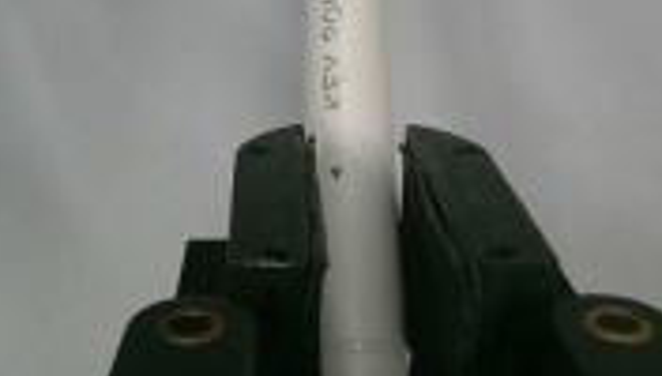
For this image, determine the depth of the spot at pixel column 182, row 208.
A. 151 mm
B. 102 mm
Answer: A
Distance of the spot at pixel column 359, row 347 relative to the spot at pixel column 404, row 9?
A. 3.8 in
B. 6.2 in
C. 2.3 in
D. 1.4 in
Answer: A
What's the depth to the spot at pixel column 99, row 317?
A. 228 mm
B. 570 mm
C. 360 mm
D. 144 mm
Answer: D
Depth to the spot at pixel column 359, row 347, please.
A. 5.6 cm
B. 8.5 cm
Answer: B
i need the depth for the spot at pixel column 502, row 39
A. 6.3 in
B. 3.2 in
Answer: A
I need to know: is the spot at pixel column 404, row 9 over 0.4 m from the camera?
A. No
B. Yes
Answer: A
